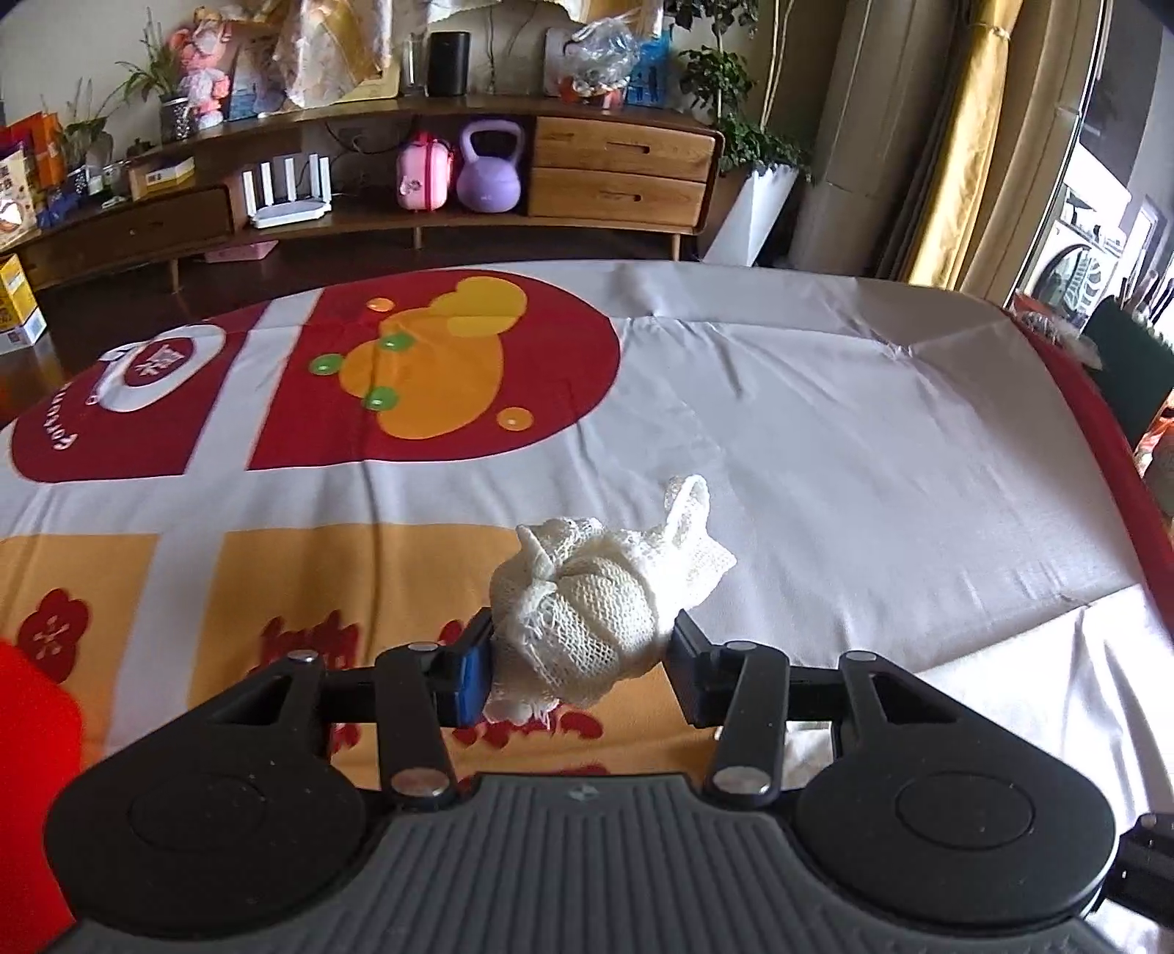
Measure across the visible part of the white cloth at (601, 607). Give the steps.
Physical size: about 4.2 cm
Endpoints: (575, 519), (623, 678)
Size in the image = sqrt((623 - 575)^2 + (678 - 519)^2) = 166 px
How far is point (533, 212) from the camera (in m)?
1.364
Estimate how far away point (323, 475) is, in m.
0.246
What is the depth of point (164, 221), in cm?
108.9
